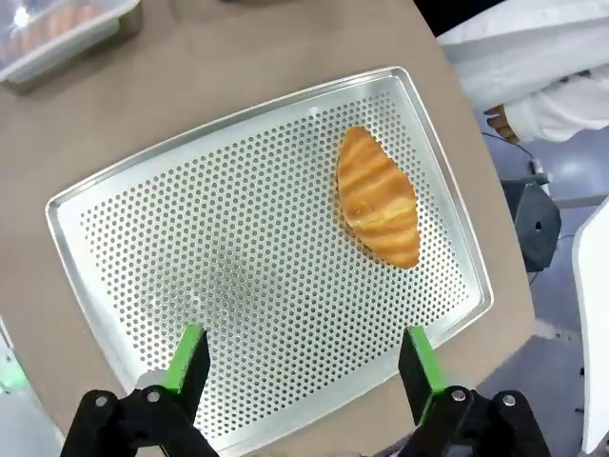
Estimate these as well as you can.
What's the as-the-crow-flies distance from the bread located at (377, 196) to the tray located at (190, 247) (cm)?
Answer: ~17.5 centimeters
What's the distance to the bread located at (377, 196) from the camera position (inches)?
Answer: ~11.8 inches
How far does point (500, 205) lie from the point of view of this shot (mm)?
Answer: ~395 millimeters
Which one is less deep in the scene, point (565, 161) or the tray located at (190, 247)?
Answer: the tray located at (190, 247)
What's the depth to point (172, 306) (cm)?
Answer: ~30.0 centimeters
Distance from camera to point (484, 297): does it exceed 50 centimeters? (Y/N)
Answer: N
